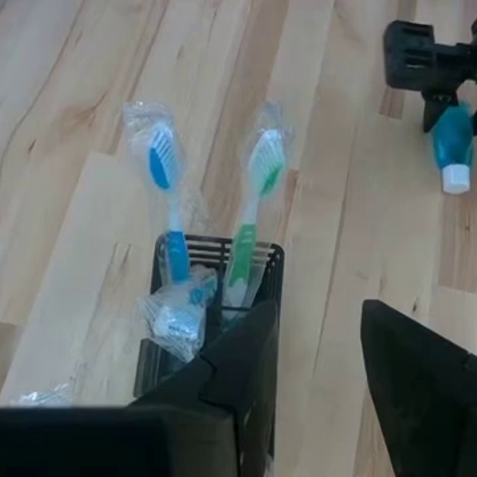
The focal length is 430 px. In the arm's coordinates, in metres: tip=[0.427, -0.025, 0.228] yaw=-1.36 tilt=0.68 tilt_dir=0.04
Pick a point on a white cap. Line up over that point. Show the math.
White cap: at (457, 171)
Where the gripper would land: (257, 362)
Error right in the image ≈ 0.175 m
Error up in the image ≈ 0.165 m
Image right, in the arm's axes = (cos(yaw), sin(yaw)) = (cos(-1.36), sin(-1.36)) = (0.209, -0.978)
Image up, in the arm's axes = (-sin(yaw), cos(yaw)) = (0.978, 0.209)
Move = error right × image right + error up × image up = 0.175 × (0.209, -0.978) + 0.165 × (0.978, 0.209) = (0.198, -0.137) m
Goal = tip + move = (0.427, -0.025) + (0.198, -0.137) = (0.625, -0.162) m
Length of the move = √(0.198² + (-0.137)²) = 0.241 m
Lined up already (within 0.02 m)? 0.241 ≥ 0.02, so no
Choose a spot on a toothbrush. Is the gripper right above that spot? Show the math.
Toothbrush: at (265, 166)
Where the gripper would land: (257, 362)
Error right in the image ≈ -0.011 m
Error up in the image ≈ 0.070 m
Image right, in the arm's axes = (cos(yaw), sin(yaw)) = (cos(-1.36), sin(-1.36)) = (0.209, -0.978)
Image up, in the arm's axes = (-sin(yaw), cos(yaw)) = (0.978, 0.209)
Move = error right × image right + error up × image up = -0.011 × (0.209, -0.978) + 0.070 × (0.978, 0.209) = (0.066, 0.025) m
Goal = tip + move = (0.427, -0.025) + (0.066, 0.025) = (0.493, 0.000) m
Length of the move = √(0.066² + 0.025²) = 0.071 m
Lined up (within 0.02 m)? 0.071 ≥ 0.02, so no
